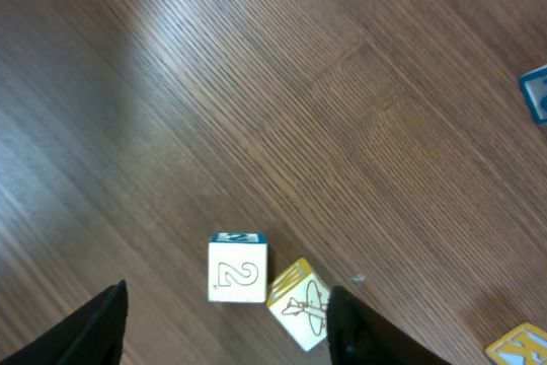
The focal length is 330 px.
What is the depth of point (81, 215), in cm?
19.8
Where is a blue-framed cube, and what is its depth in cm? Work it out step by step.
Position in the image: (537, 81)
Endpoints: (536, 69), (536, 122)
Size in pixels = 122 − 69 = 53 px
True size ≈ 3.0 cm
Distance from the camera = focal length × true size / size in pixels = 330 × 3.0 / 53 = 18.7 cm
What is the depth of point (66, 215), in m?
0.20
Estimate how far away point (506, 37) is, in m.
0.19
